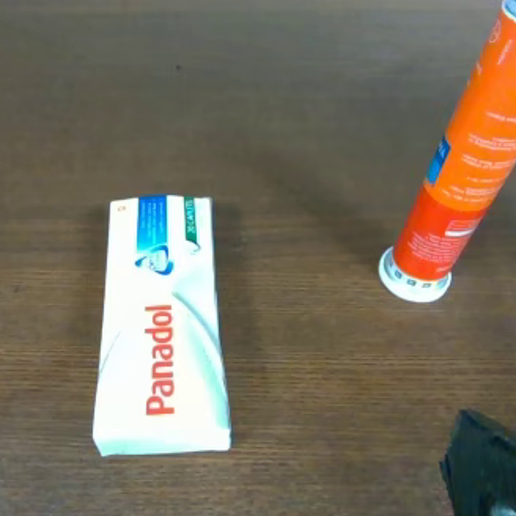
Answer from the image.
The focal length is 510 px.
With columns numbered from the right edge, is the column shift that would bring the white Panadol box at 162,414 to the centre negative or positive?
Answer:
Negative
To look directly at the white cap at 414,290, should a person sharing the camera's viewpoint turn right or left?
Answer:
Right
